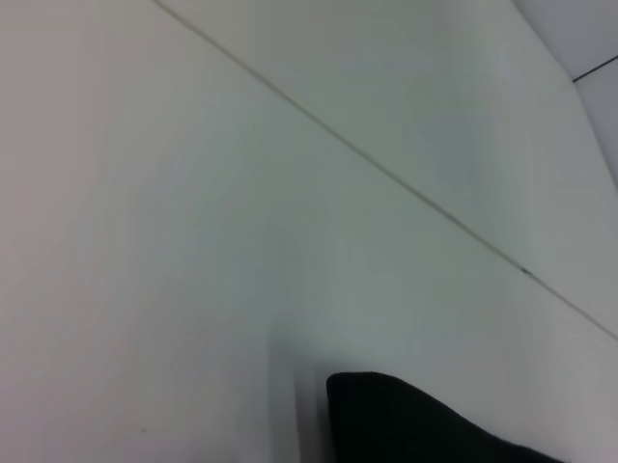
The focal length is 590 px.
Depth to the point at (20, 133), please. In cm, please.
17.9 cm.
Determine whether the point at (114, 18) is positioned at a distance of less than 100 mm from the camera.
No.
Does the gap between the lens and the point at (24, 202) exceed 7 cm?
Yes.
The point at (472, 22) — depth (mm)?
658 mm.
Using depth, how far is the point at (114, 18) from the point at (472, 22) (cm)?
52.3 cm.
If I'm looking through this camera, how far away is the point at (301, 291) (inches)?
9.7 in.
